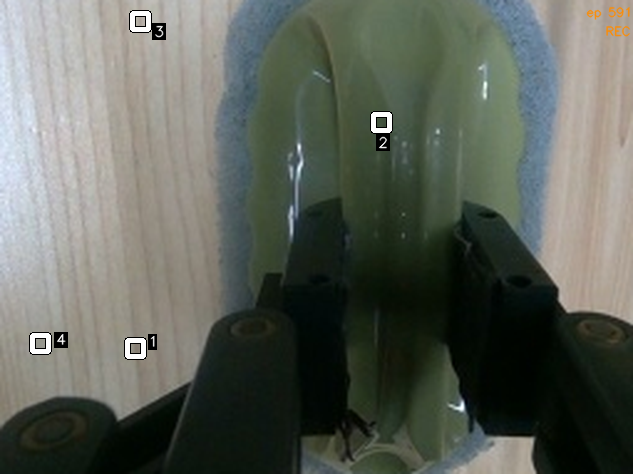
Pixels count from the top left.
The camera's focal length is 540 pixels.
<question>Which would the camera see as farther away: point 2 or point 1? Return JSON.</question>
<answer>{"answer": "point 1"}</answer>
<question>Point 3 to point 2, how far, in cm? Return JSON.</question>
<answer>{"answer_cm": 10.0}</answer>
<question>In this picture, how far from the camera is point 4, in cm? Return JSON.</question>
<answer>{"answer_cm": 17.1}</answer>
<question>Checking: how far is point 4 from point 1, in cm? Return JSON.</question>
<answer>{"answer_cm": 2.8}</answer>
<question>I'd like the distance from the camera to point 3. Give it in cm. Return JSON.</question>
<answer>{"answer_cm": 15.7}</answer>
